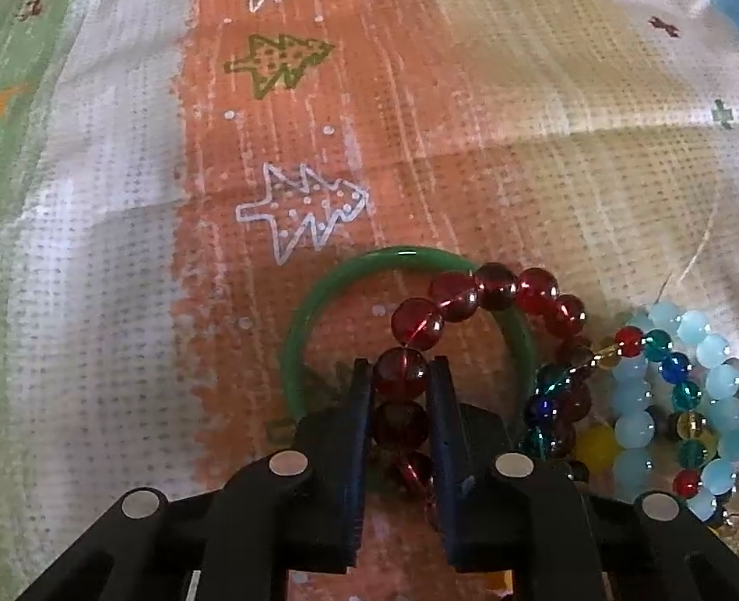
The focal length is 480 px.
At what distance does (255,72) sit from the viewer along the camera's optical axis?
169 millimetres

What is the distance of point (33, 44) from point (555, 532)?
28.7cm

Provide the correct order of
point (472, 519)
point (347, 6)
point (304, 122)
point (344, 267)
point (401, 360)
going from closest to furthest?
1. point (472, 519)
2. point (401, 360)
3. point (344, 267)
4. point (304, 122)
5. point (347, 6)

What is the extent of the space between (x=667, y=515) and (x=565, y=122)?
0.146 meters

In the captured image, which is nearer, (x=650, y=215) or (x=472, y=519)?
(x=472, y=519)

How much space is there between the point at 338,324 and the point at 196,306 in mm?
43

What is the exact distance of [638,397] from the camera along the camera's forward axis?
0.398 ft

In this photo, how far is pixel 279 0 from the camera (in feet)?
0.607

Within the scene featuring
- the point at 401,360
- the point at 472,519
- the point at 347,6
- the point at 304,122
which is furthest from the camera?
the point at 347,6

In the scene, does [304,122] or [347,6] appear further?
[347,6]

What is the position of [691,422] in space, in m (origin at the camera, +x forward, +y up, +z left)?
(0.118, -0.039, -0.096)

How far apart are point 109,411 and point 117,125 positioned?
10.8 cm

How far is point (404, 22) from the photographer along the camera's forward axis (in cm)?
18.0

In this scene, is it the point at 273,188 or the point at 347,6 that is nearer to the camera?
the point at 273,188

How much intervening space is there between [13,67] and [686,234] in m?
0.315

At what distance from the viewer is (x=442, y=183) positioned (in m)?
0.154

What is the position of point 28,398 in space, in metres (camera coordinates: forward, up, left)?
(0.120, -0.033, 0.107)

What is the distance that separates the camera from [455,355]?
0.449 feet

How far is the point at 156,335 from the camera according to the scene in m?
0.132

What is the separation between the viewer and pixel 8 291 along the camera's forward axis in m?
0.132

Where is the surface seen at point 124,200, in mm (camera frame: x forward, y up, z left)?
(148, 33, 85)

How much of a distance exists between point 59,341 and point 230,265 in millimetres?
62

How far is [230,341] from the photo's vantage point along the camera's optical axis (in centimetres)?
13.3
